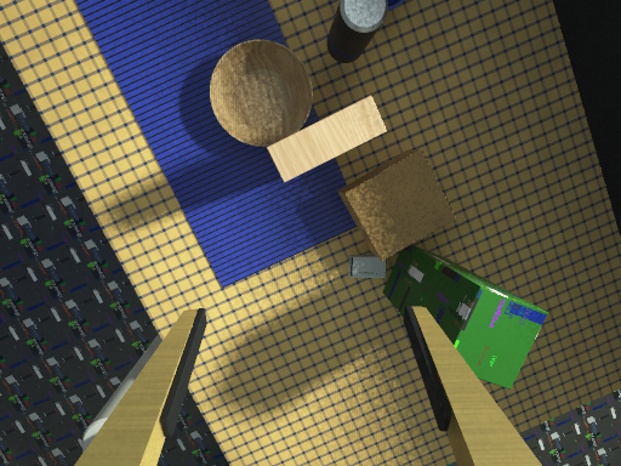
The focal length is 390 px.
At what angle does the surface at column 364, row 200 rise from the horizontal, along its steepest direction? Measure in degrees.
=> 0
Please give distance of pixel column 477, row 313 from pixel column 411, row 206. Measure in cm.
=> 18.8
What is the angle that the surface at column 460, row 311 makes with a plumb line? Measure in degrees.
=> 0
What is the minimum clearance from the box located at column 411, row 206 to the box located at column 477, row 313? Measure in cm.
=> 1.4
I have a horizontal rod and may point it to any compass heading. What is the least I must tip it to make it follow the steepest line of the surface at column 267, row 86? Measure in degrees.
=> 0
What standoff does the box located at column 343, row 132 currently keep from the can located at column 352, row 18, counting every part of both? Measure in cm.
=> 7.6
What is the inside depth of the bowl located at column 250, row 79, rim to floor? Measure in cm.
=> 3.8
